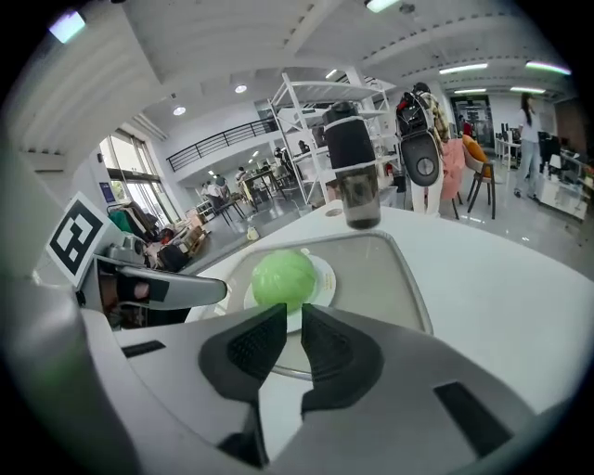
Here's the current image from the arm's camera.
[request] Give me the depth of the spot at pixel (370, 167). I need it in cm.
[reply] 23 cm
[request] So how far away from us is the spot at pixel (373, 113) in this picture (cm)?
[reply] 166 cm
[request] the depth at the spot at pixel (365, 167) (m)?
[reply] 0.23 m
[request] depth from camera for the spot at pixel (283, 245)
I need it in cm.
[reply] 36 cm
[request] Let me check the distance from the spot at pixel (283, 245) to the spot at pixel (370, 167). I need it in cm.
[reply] 26 cm
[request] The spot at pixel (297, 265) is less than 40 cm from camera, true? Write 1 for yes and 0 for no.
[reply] 1
